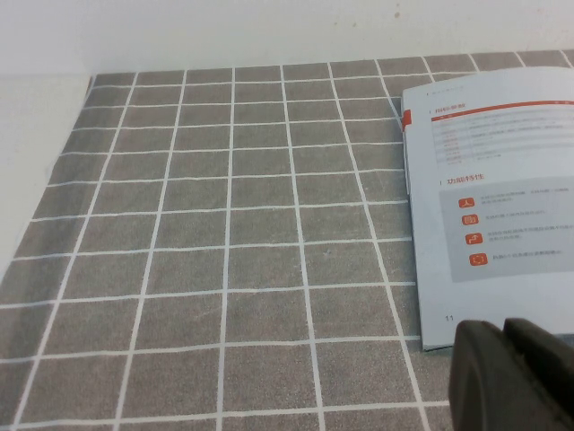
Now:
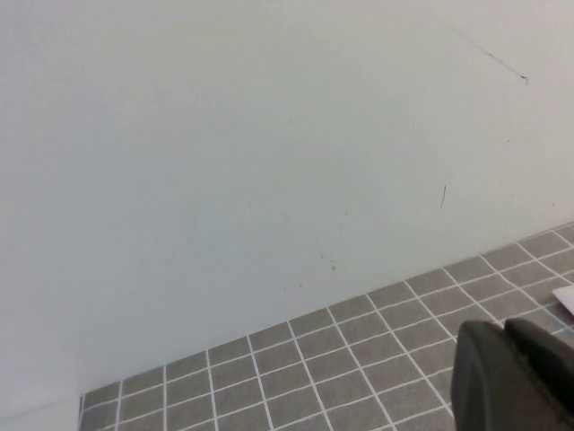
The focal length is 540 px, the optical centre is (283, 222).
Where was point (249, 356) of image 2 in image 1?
[279, 83]
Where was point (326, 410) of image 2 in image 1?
[351, 144]
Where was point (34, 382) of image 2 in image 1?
[44, 42]
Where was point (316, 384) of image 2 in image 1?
[345, 121]
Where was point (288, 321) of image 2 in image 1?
[328, 63]
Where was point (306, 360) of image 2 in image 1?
[340, 99]
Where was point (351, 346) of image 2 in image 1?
[392, 98]
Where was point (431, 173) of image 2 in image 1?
out of view
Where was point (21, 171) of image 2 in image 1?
out of view
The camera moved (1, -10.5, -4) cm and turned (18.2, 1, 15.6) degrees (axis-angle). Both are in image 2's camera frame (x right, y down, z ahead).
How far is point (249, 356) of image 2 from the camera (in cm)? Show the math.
In image 1: (279, 83)
Lens distortion: small
Without the rotation = (279, 83) rotated by (-18.2, -1, -15.6) degrees = (257, 263)
Parallax in y = 263 − 356 = -93 px
Pixels from centre = 263 − 222 = 41 px
Depth = (focal length × move down − pixels from centre × move ahead) / parallax = (540 × (-10.5) − 41 × (-4)) / (-93) = (-5670 − (-164)) / (-93) = -5506 / (-93) = 59.2 cm
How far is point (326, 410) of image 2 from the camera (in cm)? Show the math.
In image 1: (351, 144)
Lens distortion: small
Without the rotation = (351, 144) rotated by (-18.2, -1, -15.6) degrees = (341, 301)
Parallax in y = 301 − 410 = -109 px
Pixels from centre = 301 − 222 = 79 px
Depth = (focal length × move down − pixels from centre × move ahead) / parallax = (540 × (-10.5) − 79 × (-4)) / (-109) = (-5670 − (-316)) / (-109) = -5354 / (-109) = 49.1 cm
